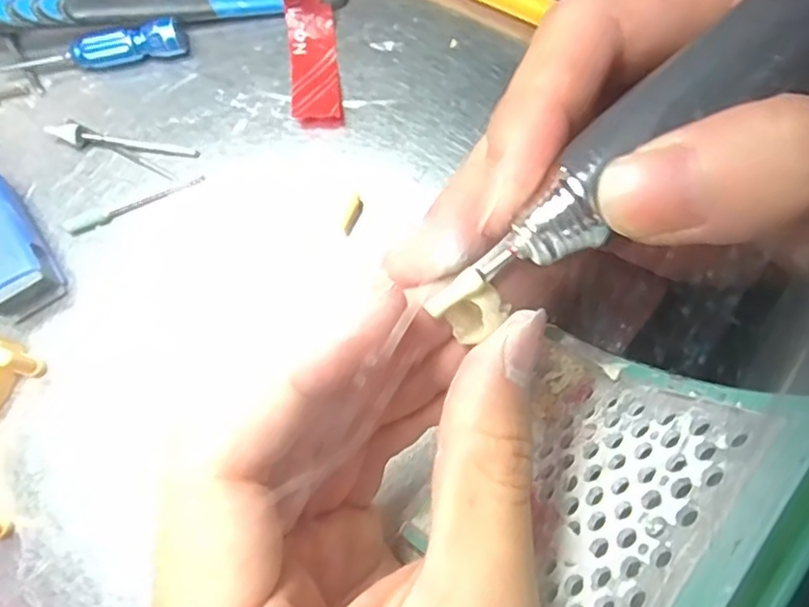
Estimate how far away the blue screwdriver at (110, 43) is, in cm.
21.5
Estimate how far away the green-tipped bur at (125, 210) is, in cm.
20.7
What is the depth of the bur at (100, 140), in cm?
21.0
